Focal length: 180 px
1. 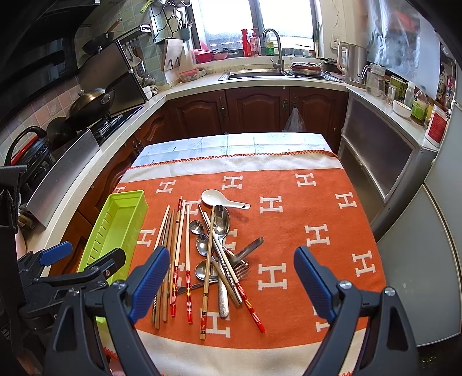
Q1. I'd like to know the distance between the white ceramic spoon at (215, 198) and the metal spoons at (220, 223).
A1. 7.3 cm

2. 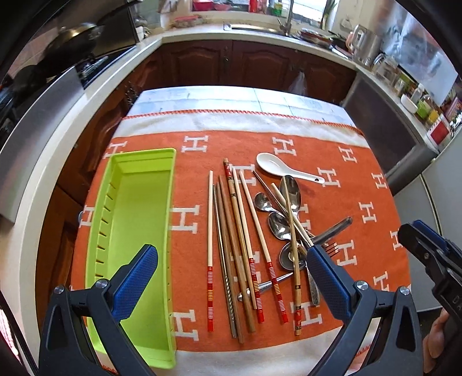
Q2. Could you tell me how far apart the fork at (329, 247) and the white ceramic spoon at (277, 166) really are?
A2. 16.4 cm

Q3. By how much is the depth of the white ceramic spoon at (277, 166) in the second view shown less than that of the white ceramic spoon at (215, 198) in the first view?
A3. 7.8 cm

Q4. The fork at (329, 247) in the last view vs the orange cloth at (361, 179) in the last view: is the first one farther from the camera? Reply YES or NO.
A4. NO

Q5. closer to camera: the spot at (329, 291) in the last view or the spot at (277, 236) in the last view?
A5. The spot at (329, 291) in the last view

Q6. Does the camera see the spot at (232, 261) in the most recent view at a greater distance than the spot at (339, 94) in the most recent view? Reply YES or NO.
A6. NO

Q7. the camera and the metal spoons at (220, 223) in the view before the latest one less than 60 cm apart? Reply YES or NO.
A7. YES

